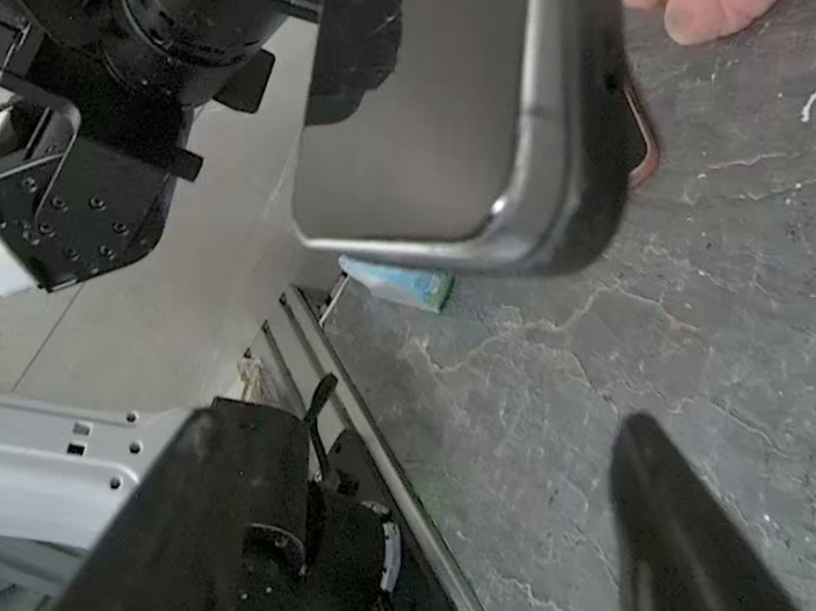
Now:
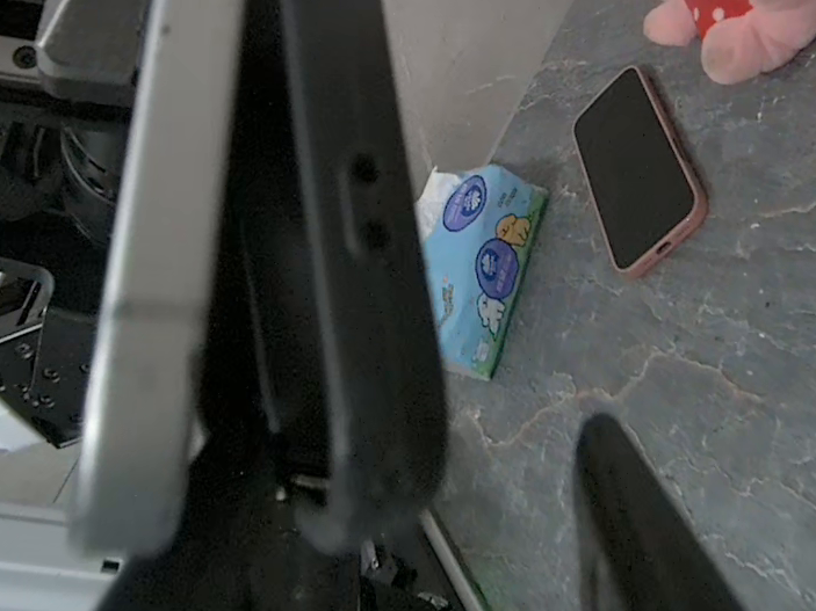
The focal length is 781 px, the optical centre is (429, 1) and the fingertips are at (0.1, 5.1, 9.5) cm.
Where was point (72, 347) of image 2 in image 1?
[91, 176]
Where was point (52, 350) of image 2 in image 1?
[68, 180]
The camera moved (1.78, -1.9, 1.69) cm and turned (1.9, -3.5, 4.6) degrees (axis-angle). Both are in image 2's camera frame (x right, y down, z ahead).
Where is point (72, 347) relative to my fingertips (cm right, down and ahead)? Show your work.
Same point in image 1: (91, 176)
Lens distortion: small, but non-square pixels can throw off triangulation
Estimated depth ≈ 26.1 cm
Right of the camera ≈ -11.9 cm
Down from the camera ≈ 10.8 cm
From the fingertips = (right, down, depth) − fingertips = (-11.9, 10.8, 26.1) − (0.1, 5.1, 9.5) = (-12.0, 5.7, 16.6) cm
If I closed now, would that point be between the fingertips? no
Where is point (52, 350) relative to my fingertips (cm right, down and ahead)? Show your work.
Same point in image 1: (68, 180)
Lens distortion: small, but non-square pixels can throw off triangulation
Estimated depth ≈ 26.3 cm
Right of the camera ≈ -12.6 cm
Down from the camera ≈ 11.0 cm
From the fingertips = (right, down, depth) − fingertips = (-12.6, 11.0, 26.3) − (0.1, 5.1, 9.5) = (-12.7, 5.9, 16.8) cm
If I closed now, would that point be between the fingertips? no
